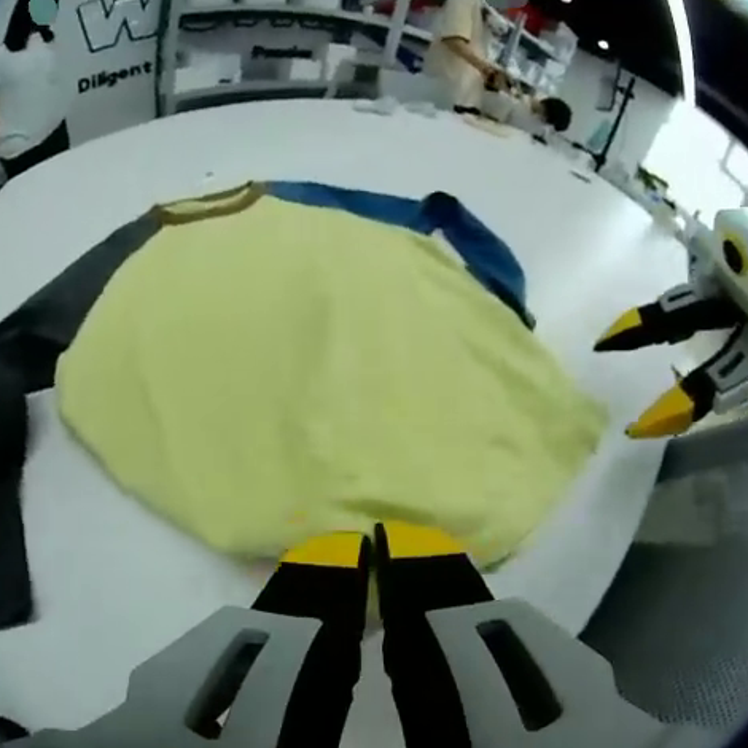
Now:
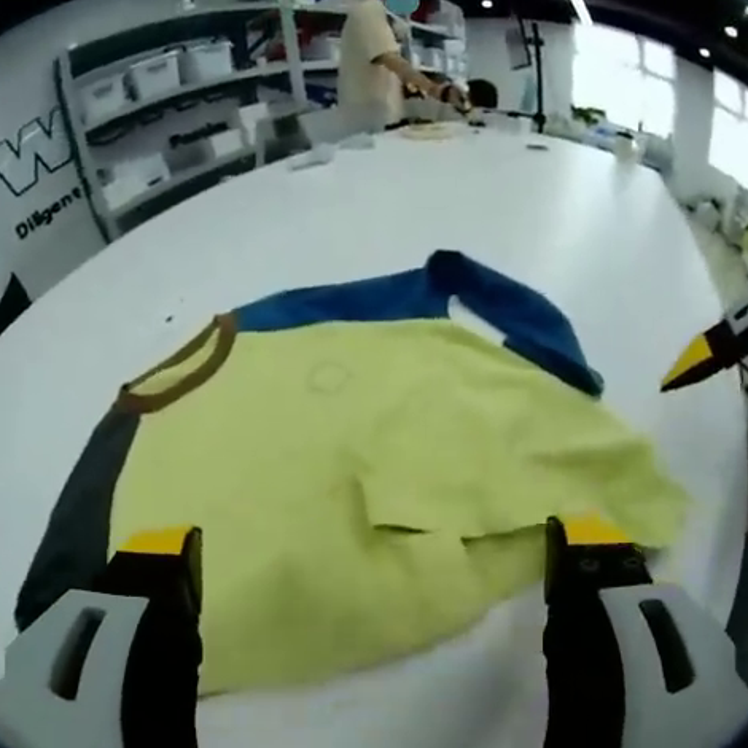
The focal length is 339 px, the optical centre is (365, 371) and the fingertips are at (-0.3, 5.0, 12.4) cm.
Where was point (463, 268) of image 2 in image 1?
[454, 209]
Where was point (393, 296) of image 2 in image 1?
[392, 210]
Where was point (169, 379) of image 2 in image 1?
[197, 207]
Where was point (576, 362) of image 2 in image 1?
[518, 297]
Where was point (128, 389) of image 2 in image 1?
[158, 207]
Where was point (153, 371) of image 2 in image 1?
[184, 201]
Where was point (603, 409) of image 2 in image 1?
[534, 339]
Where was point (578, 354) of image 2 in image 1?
[522, 294]
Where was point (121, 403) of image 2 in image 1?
[149, 214]
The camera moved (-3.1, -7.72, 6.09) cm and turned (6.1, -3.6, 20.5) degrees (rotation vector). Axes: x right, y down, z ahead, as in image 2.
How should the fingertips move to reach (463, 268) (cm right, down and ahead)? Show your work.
In image 1: (454, 209)
Lens distortion: too large to triangulate
Depth ≈ 29.7 cm
Right of the camera ≈ 9.2 cm
Down from the camera ≈ -9.6 cm
Offset = (right, down, depth) - fingertips = (9.2, -9.6, 29.7) - (-0.3, 5.0, 12.4) = (9.5, -14.6, 17.3) cm
Between the fingers? no
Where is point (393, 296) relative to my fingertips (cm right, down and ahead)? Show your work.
In image 1: (392, 210)
Lens distortion: too large to triangulate
Depth ≈ 29.9 cm
Right of the camera ≈ 2.6 cm
Down from the camera ≈ -6.7 cm
Offset = (right, down, depth) - fingertips = (2.6, -6.7, 29.9) - (-0.3, 5.0, 12.4) = (2.9, -11.7, 17.5) cm
Between the fingers? no
